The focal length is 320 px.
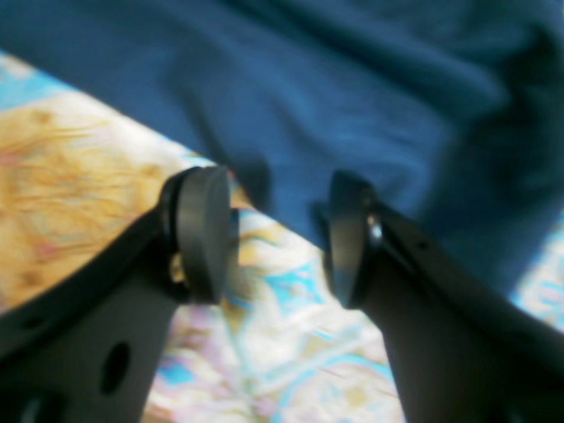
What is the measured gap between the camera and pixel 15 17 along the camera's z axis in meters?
0.15

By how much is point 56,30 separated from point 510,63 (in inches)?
10.26

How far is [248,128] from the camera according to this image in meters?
0.17

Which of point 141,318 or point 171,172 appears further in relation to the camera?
point 171,172

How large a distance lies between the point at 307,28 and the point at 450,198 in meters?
0.13

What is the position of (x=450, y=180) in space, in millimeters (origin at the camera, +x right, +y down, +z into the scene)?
(100, -18, 193)

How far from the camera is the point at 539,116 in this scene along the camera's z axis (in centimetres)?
21.0

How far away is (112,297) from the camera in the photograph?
0.07 m

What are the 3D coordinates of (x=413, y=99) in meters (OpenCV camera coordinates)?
(0.078, -0.067, 0.193)

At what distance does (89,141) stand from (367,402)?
0.694 ft

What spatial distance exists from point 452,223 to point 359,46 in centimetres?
11.3

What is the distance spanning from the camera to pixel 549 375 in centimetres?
4.5

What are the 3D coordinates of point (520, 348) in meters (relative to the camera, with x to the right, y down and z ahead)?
(0.037, 0.021, 0.050)

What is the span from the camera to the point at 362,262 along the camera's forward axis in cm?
8.8

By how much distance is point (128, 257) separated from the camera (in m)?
0.07

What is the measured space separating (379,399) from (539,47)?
24.7 cm

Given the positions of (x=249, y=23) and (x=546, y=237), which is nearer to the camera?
(x=249, y=23)

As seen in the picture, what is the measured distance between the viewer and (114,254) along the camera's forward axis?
76 mm

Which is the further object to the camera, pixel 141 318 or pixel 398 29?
pixel 398 29

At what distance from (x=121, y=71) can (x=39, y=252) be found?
9.7cm

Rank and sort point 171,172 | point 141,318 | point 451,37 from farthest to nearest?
1. point 451,37
2. point 171,172
3. point 141,318

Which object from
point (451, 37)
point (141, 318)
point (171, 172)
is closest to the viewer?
point (141, 318)

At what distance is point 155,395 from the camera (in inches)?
6.50
